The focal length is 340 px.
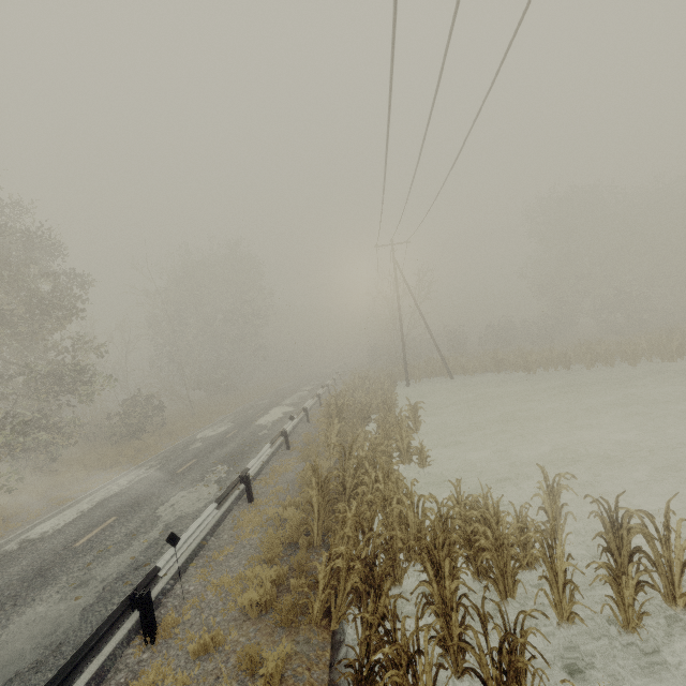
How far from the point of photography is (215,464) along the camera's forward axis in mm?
14734

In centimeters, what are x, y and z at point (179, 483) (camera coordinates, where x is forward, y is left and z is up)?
(1304, 621, -536)

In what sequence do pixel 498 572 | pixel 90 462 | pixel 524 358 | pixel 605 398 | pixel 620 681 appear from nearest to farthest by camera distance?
1. pixel 620 681
2. pixel 498 572
3. pixel 605 398
4. pixel 90 462
5. pixel 524 358

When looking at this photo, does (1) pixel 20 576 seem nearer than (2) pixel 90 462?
Yes

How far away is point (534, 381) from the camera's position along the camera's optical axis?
2345cm

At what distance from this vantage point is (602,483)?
959 centimetres

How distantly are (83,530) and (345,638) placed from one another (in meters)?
9.21

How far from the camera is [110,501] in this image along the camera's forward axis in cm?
1248

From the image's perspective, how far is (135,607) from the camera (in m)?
5.95

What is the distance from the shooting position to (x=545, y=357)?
2500 centimetres

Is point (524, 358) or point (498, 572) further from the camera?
point (524, 358)

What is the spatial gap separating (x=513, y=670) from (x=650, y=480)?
853cm

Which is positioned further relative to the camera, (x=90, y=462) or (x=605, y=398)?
(x=90, y=462)

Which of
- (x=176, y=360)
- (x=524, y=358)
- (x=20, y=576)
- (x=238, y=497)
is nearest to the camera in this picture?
(x=20, y=576)

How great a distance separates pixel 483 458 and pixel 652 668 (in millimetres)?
8160

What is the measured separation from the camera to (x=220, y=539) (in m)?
8.95

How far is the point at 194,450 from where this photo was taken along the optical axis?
17750mm

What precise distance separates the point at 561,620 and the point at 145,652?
6.76 metres

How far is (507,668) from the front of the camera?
3.83m
